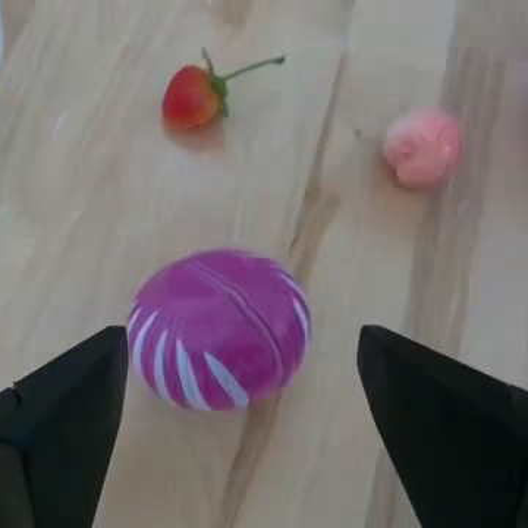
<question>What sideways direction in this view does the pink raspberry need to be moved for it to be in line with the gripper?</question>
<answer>left</answer>
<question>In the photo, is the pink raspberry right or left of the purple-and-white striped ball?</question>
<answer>right</answer>
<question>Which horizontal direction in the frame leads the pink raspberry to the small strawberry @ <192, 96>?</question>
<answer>left</answer>
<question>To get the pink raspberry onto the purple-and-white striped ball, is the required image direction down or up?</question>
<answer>down</answer>
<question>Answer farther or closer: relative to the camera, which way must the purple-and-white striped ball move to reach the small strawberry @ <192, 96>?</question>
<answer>farther</answer>
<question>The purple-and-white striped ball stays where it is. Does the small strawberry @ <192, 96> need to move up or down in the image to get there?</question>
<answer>down</answer>
